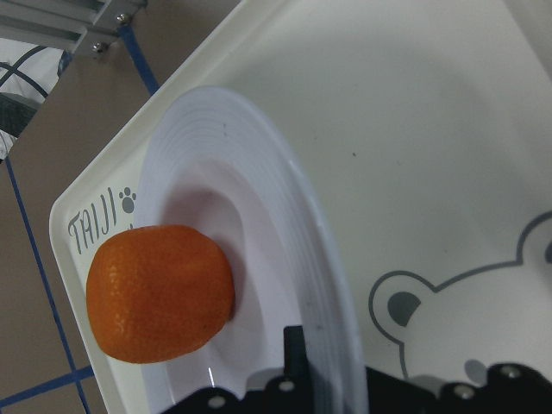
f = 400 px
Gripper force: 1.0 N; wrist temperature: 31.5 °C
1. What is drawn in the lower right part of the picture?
A cartoon bear's face
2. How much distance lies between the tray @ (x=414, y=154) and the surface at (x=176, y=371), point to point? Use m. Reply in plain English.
The tray @ (x=414, y=154) and the surface at (x=176, y=371) are 0.191m apart.
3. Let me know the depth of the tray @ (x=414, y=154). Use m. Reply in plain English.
The photo places the tray @ (x=414, y=154) at a depth of 0.175m.
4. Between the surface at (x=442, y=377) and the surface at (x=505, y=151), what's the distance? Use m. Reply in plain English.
Straight-line distance, the surface at (x=442, y=377) to the surface at (x=505, y=151): 0.101m.
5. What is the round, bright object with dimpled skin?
An orange fruit
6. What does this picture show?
A robot's gripper is at the rim of a white dish beside an orange fruit, above a cream tray with a cartoon bear on it.
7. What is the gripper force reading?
1.0 N
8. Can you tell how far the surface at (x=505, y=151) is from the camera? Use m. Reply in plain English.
The distance between the lens and the surface at (x=505, y=151) is 0.155m.
